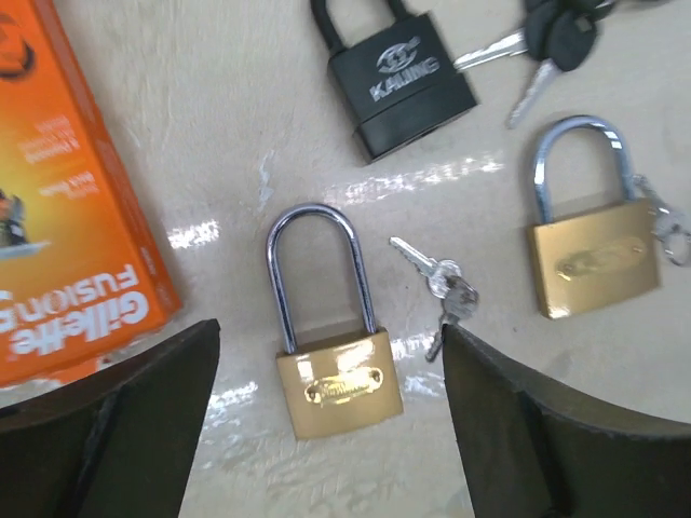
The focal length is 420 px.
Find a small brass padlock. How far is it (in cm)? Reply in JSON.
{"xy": [335, 372], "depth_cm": 20.4}
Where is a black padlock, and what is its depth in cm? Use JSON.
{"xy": [405, 81], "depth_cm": 18.2}
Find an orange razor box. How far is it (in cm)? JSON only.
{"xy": [64, 216], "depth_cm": 17.4}
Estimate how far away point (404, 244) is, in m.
0.22
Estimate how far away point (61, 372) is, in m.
0.19
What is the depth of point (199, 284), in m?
0.21
